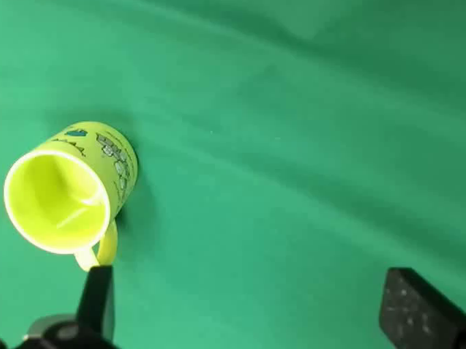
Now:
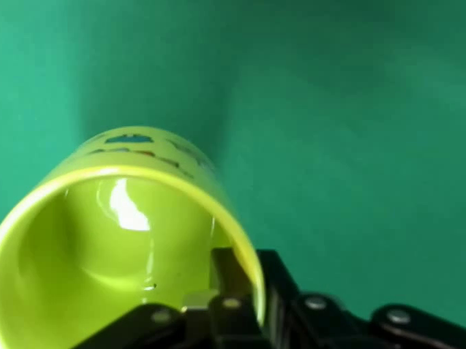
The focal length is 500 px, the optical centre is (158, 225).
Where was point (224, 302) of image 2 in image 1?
on the gripper
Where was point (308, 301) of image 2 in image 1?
on the gripper
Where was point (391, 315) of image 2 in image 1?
on the gripper
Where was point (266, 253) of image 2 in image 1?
on the gripper
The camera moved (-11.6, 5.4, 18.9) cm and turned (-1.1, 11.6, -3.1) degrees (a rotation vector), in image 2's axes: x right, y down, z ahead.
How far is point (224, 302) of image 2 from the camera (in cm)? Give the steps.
In image 1: it moves with the camera, so can't triangulate
Depth ≈ 12.7 cm
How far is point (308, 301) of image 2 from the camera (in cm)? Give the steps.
In image 1: it moves with the camera, so can't triangulate
Depth ≈ 12.8 cm
